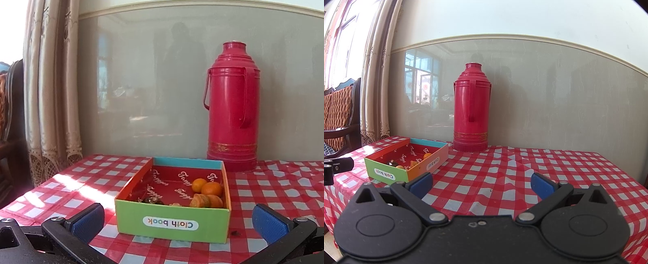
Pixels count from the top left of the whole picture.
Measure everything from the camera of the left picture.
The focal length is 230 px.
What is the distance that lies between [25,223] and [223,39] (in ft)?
2.449

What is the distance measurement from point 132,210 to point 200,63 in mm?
566

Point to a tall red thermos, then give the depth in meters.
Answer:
[232,111], 0.574 meters

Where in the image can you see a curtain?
[49, 77]

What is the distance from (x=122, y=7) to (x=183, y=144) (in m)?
0.561

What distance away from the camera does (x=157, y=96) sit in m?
0.771

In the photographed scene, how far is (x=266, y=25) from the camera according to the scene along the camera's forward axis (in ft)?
2.155

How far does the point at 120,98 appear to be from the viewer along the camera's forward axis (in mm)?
801

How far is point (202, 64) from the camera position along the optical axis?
0.725 meters

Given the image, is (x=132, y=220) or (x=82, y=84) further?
(x=82, y=84)

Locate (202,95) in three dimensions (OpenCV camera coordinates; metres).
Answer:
(0.133, -0.121, 0.740)

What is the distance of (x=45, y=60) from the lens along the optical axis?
67.3cm

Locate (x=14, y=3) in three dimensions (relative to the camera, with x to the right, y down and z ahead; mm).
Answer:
(-855, -750, 936)

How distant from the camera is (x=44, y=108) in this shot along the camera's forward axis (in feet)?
2.275

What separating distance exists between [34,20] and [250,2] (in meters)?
0.770

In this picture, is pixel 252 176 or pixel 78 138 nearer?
pixel 252 176

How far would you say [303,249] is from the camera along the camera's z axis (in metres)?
0.068

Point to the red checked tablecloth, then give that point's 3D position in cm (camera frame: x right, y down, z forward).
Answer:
[300,192], at (31.3, 13.4, 42.7)

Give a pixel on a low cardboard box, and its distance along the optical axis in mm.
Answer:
(171, 224), 296 mm

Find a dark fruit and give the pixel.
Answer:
[152,200]

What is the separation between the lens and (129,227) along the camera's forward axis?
0.313 metres

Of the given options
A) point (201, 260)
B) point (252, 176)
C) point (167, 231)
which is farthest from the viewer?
point (252, 176)
